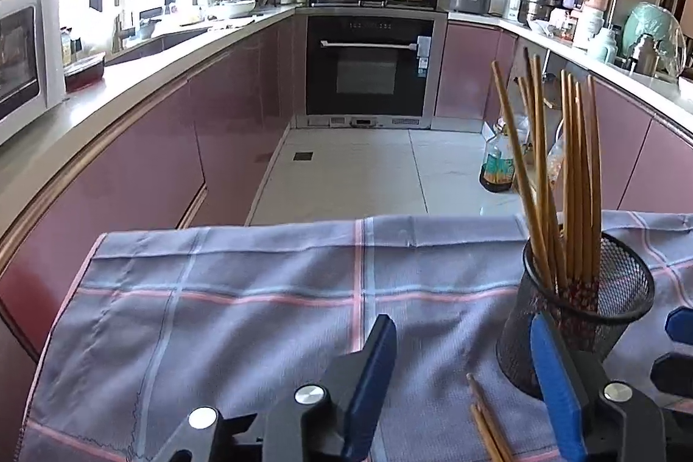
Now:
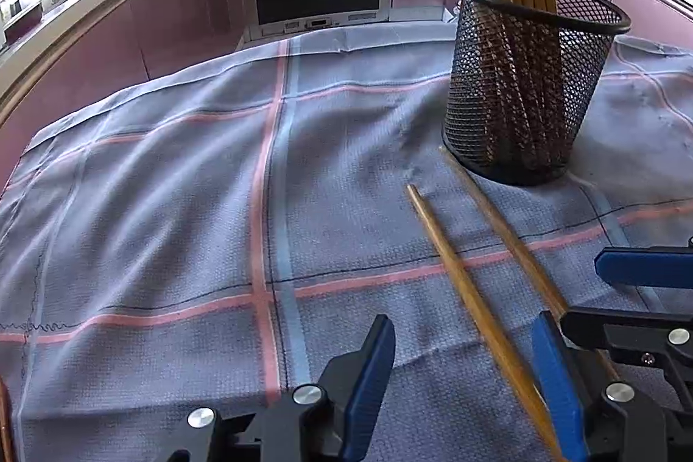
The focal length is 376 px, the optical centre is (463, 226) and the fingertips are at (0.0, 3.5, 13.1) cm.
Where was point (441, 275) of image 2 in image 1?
out of view
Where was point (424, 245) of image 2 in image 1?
[481, 451]
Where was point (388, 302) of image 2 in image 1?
out of view
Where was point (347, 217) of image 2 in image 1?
[425, 425]
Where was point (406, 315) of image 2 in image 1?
out of view
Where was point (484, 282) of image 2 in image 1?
out of view
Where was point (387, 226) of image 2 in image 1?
[455, 435]
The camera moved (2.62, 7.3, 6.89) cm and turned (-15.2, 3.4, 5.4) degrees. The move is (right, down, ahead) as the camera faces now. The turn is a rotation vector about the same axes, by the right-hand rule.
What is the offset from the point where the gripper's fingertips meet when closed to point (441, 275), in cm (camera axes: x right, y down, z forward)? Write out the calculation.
Same point in image 1: out of view, so can't triangulate
Depth by eye ≈ 15.7 cm
Right of the camera = (x - centre x) × depth / focal length = (441 - 463) × 15.7 / 376 = -0.9 cm
Down from the camera = (y - centre y) × depth / focal length = (275 - 226) × 15.7 / 376 = 2.0 cm
Offset = (right, down, depth) - fingertips = (-0.9, 2.0, 15.7) - (0.0, 3.5, 13.1) = (-0.9, -1.5, 2.6) cm
Would closing now pinch that exact spot? no
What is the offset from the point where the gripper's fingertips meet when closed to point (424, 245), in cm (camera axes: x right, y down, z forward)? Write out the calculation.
Same point in image 1: (481, 451)
Lens distortion: too large to triangulate
Depth by eye ≈ 16.6 cm
Right of the camera = (x - centre x) × depth / focal length = (424 - 463) × 16.6 / 376 = -1.7 cm
Down from the camera = (y - centre y) × depth / focal length = (245 - 226) × 16.6 / 376 = 0.8 cm
Offset = (right, down, depth) - fingertips = (-1.7, 0.8, 16.6) - (0.0, 3.5, 13.1) = (-1.7, -2.7, 3.5) cm
Would closing now pinch that exact spot? no
